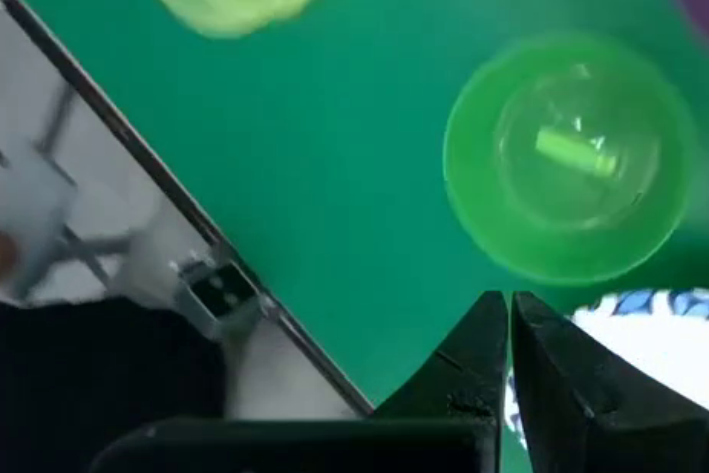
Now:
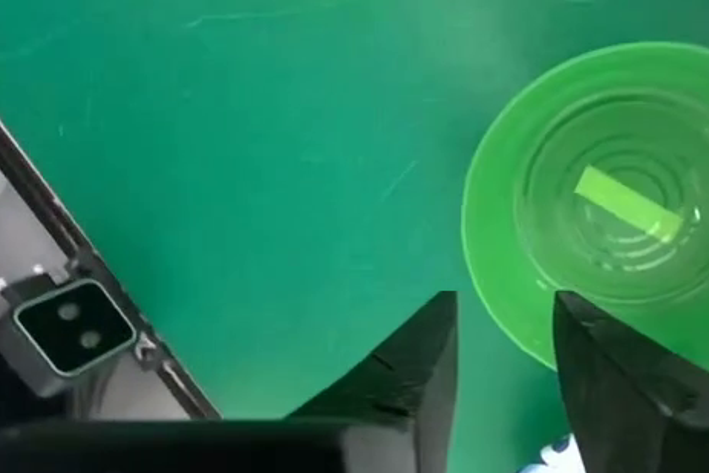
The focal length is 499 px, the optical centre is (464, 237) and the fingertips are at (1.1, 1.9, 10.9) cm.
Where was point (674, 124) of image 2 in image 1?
[597, 88]
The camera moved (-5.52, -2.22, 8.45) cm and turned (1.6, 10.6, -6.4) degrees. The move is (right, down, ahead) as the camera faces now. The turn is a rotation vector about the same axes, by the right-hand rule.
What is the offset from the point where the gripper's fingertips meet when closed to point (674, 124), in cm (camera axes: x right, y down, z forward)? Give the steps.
In image 1: (597, 88)
Lens distortion: small
Without the rotation = (597, 88) rotated by (-1.6, -10.6, 6.4) degrees = (515, 118)
Disparity in x = 515 - 674 = -159 px
Pixels from centre = 515 - 464 = 51 px
Depth = (focal length * move right - pixels from centre * move ahead) / disparity = (499 * (-5.52) - 51 * 8.45) / (-159) = (-2754.48 - 430.95) / (-159) = -3185.43 / (-159) = 20.0 cm
Right of the camera = (x - centre x) * depth / focal length = (674 - 464) * 20.0 / 499 = 8.4 cm
Down from the camera = (y - centre y) * depth / focal length = (124 - 237) * 20.0 / 499 = -4.5 cm
From the fingertips = (right, down, depth) - fingertips = (8.4, -4.5, 20.0) - (1.1, 1.9, 10.9) = (7.3, -6.4, 9.1) cm
Would closing now pinch that exact spot? no
